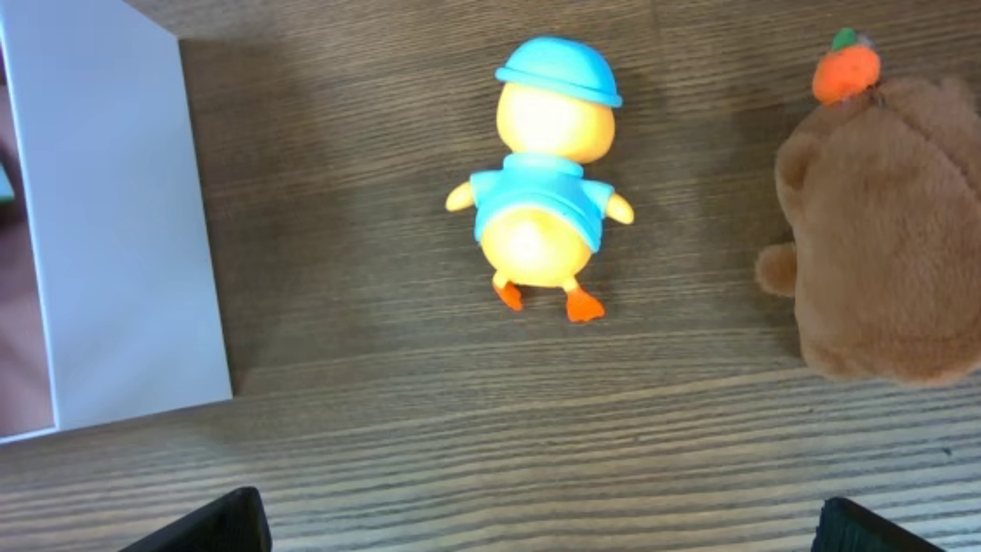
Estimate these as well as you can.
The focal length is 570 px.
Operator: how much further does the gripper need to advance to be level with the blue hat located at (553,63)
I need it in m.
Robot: 0.173 meters forward.
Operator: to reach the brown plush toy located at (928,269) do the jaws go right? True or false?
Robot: True.
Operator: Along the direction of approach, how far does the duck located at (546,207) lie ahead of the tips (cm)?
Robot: Around 14.3 centimeters forward.
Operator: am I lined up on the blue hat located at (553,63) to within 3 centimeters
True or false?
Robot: False.
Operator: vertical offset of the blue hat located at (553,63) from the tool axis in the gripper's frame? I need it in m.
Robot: Move the gripper 0.068 meters up.
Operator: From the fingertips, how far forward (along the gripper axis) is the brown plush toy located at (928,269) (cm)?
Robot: 9.1 centimeters from the fingertips.
